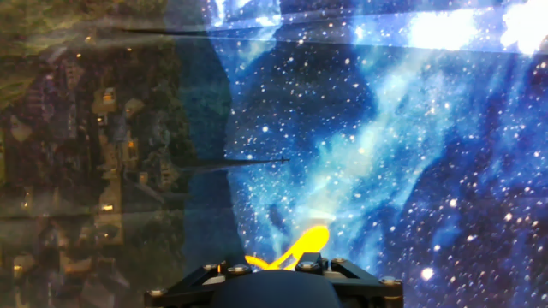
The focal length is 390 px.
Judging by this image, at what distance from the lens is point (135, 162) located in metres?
0.283

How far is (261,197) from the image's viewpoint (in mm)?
286

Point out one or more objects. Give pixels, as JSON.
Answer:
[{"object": "ring", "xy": [300, 246]}]

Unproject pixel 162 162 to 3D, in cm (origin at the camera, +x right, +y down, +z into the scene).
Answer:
(-8.4, 0.2, 28.4)

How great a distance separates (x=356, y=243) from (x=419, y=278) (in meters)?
0.055

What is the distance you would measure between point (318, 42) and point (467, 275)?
20.7cm

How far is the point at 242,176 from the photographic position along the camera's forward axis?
0.285 m

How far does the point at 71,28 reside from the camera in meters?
0.279

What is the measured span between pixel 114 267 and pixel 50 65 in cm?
15.3

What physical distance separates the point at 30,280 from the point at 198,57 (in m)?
0.204

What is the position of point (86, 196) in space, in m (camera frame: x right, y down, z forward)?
(-0.139, 0.027, 0.283)

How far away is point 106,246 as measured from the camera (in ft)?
0.931

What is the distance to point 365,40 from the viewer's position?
0.935 feet

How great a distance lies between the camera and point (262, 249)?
0.287m

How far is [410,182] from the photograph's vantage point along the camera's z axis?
0.947 feet
